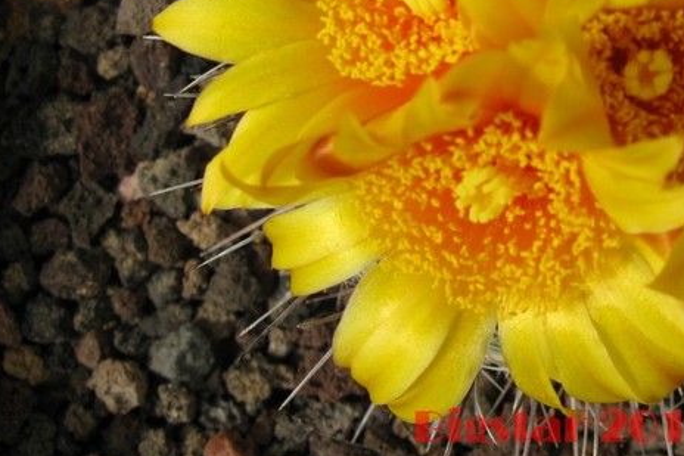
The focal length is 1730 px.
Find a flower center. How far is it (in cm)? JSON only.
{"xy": [488, 219], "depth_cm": 15.6}
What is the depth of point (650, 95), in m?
0.154
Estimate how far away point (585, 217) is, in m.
0.157
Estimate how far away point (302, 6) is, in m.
0.167
